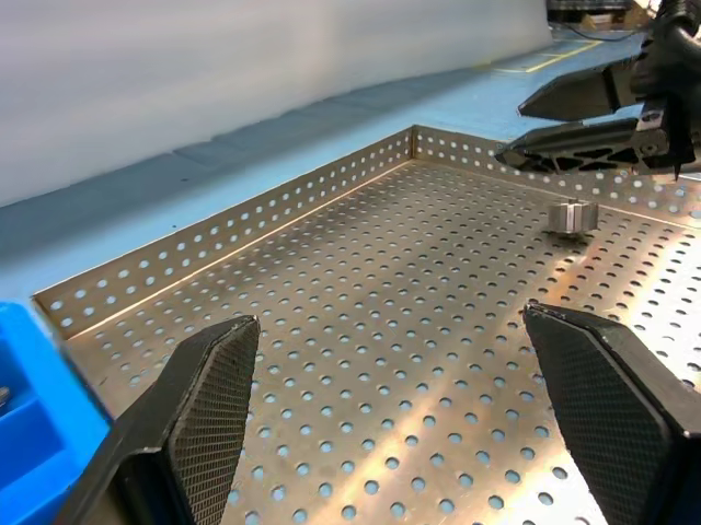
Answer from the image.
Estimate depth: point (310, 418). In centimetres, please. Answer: 23.2 cm
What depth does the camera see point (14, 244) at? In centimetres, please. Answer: 42.2 cm
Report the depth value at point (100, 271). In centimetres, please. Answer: 30.6 cm
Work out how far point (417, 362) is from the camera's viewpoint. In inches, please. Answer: 10.3 in
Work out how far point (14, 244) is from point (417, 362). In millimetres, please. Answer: 413 mm
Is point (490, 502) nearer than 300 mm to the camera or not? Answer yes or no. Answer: yes
